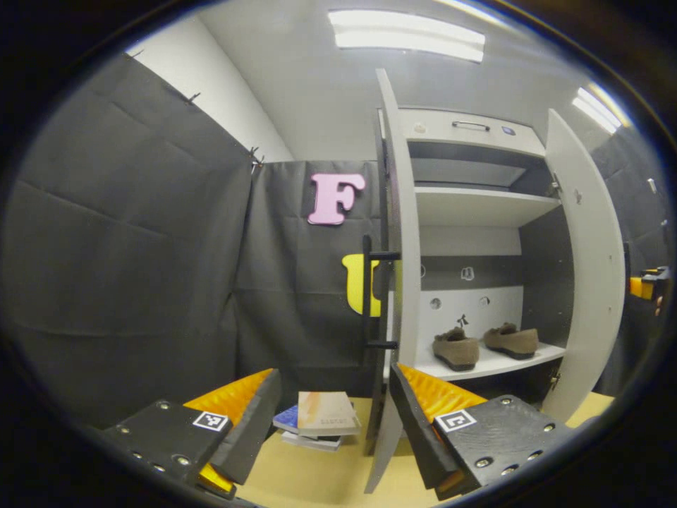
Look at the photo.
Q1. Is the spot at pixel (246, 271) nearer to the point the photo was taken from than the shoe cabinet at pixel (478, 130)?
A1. no

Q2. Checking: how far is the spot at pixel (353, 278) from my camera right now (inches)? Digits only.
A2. 41.4

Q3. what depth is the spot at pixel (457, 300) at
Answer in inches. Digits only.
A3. 25.5

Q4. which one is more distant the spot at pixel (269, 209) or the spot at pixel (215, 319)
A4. spot at pixel (269, 209)

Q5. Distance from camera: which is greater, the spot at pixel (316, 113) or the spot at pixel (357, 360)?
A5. spot at pixel (316, 113)

